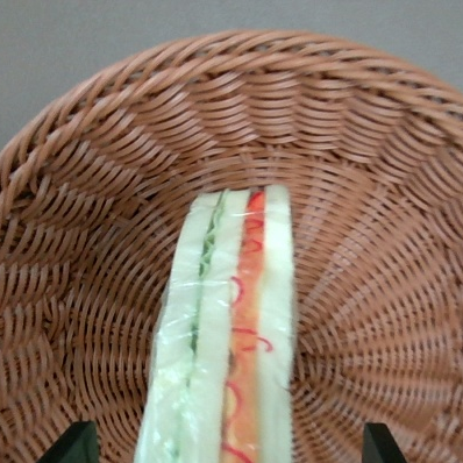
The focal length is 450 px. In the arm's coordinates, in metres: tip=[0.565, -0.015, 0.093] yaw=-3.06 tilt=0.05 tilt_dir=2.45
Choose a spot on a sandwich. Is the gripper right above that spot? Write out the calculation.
Sandwich: pixel (229, 383)
Spot straight below the gripper: (233, 429)
Gap right in the image ~ -0.001 m
Gap up in the image ~ 0.021 m
Image right, in the arm's axes = (cos(yaw), sin(yaw)) = (cos(-3.06), sin(-3.06)) = (-0.997, -0.082)
Image up, in the arm's axes = (-sin(yaw), cos(yaw)) = (0.082, -0.997)
Move = gap right * image right + gap up * image up = -0.001 * (-0.997, -0.082) + 0.021 * (0.082, -0.997) = (0.003, -0.021) m
New position = tip + move = (0.565, -0.015) + (0.003, -0.021) = (0.568, -0.036) m
Distance to move = sqrt(0.003**2 + (-0.021)**2) = 0.021 m
Lined up (within 0.02 m)? 0.021 >= 0.02, so no
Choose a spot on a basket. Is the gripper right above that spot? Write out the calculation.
Basket: pixel (451, 233)
Spot straight below the gripper: (233, 429)
Gap right in the image ~ 0.110 m
Gap up in the image ~ 0.063 m
Image right, in the arm's axes = (cos(yaw), sin(yaw)) = (cos(-3.06), sin(-3.06)) = (-0.997, -0.082)
Image up, in the arm's axes = (-sin(yaw), cos(yaw)) = (0.082, -0.997)
Move = gap right * image right + gap up * image up = 0.110 * (-0.997, -0.082) + 0.063 * (0.082, -0.997) = (-0.105, -0.072) m
New position = tip + move = (0.565, -0.015) + (-0.105, -0.072) = (0.460, -0.087) m
Distance to move = sqrt((-0.105)**2 + (-0.072)**2) = 0.127 m
Lined up (within 0.02 m)? 0.127 >= 0.02, so no
